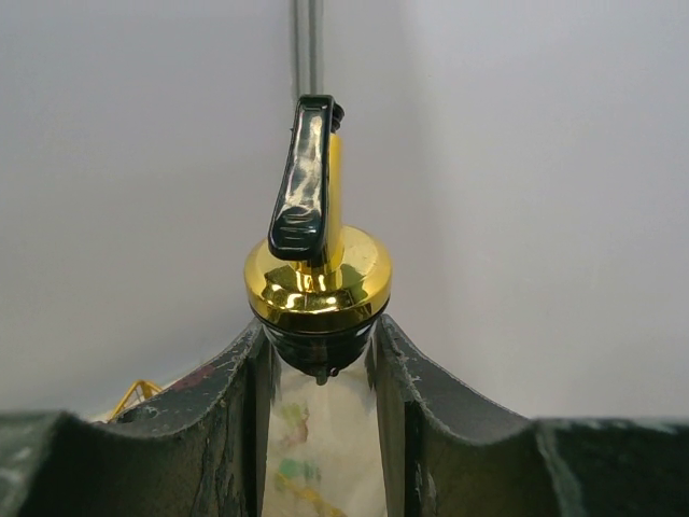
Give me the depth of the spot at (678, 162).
Roughly 33.5 centimeters.
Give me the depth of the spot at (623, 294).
Roughly 39.5 centimeters.
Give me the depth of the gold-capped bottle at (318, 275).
Roughly 10.3 centimeters.
